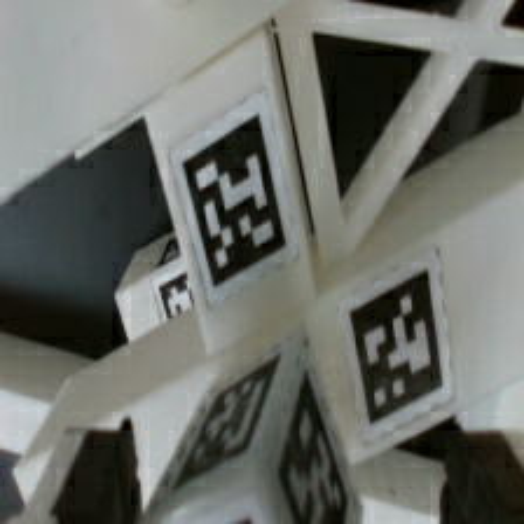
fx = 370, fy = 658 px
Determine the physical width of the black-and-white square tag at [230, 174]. ~2.5 centimeters
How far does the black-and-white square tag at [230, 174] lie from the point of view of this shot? ~9.0 centimeters
